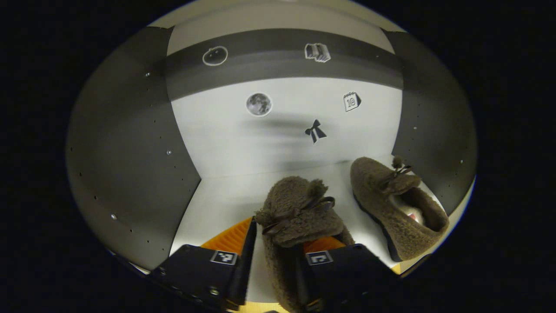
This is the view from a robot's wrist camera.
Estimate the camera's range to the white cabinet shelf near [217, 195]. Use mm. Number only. 233
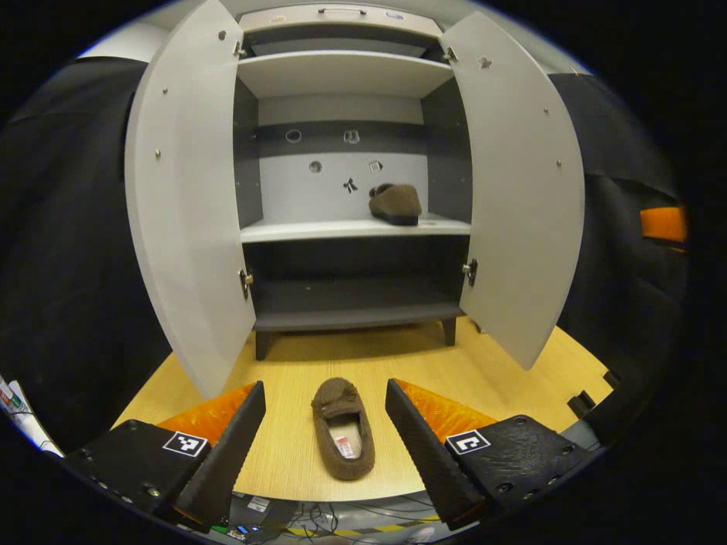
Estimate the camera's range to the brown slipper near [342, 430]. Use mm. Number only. 302
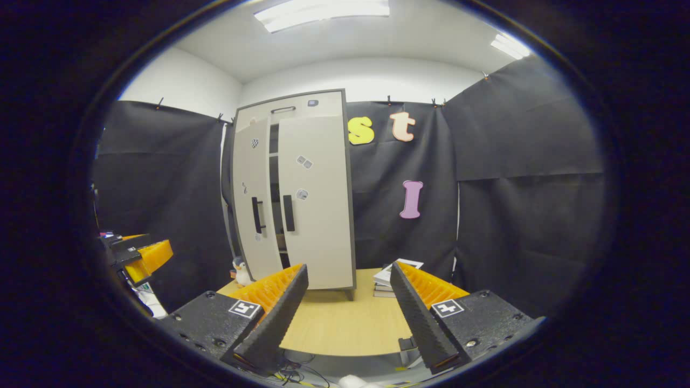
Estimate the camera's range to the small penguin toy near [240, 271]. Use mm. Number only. 725
